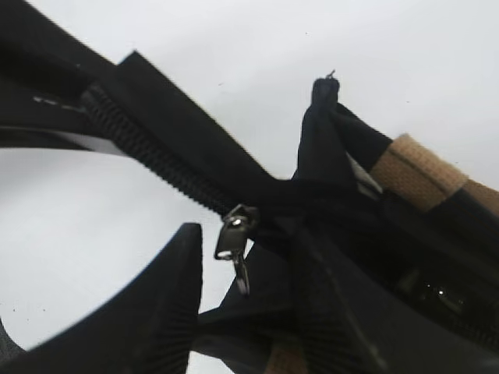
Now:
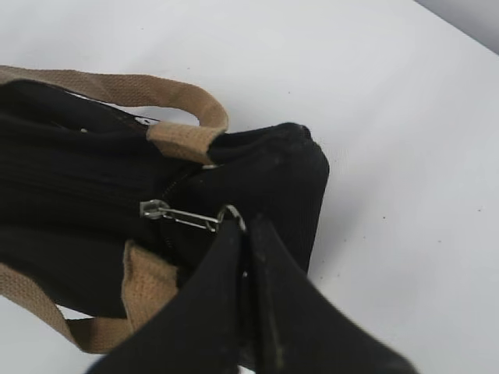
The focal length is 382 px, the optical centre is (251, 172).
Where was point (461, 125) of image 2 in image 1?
out of view
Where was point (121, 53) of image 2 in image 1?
[395, 119]
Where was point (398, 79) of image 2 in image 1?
out of view
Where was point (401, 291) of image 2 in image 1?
out of view
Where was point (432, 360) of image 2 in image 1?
out of view
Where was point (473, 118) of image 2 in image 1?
out of view
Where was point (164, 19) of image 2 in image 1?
[456, 98]
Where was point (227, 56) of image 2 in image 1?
out of view
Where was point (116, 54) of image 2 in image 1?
[389, 119]
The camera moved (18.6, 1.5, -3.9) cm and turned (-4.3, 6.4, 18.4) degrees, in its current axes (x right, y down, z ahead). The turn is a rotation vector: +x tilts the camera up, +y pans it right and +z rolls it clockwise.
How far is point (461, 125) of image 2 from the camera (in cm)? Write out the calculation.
Match in image 1: out of view, so can't triangulate
Estimated depth ≈ 31.6 cm
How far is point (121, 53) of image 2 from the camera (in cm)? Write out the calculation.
Match in image 1: (395, 119)
Lens distortion: small
With the camera's turn undone = (395, 119) rotated by (4.3, -6.4, -18.4) degrees = (323, 56)
Shift in x = 323 − 121 = 202 px
Pixels from centre = 323 − 251 = 72 px
Depth = (focal length × move right − pixels from centre × move ahead) ÷ shift = (382 × 18.6 − 72 × (-3.9)) ÷ 202 = (7105.2 − (-280.8)) ÷ 202 = 7386 ÷ 202 = 36.6 cm
